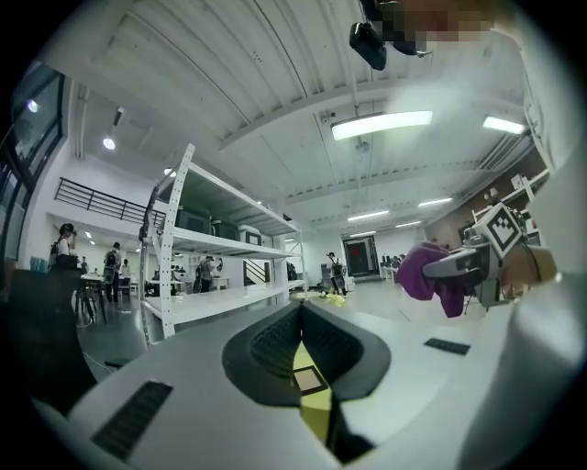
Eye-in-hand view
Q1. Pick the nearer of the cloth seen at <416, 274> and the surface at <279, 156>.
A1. the cloth seen at <416, 274>

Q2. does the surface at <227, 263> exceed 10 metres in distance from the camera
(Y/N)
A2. N

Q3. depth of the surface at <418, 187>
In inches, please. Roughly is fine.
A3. 117 inches

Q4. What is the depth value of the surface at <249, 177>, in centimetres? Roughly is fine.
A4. 216 centimetres

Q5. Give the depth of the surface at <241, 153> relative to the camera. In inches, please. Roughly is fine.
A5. 72 inches

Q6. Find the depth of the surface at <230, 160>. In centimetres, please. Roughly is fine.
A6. 176 centimetres

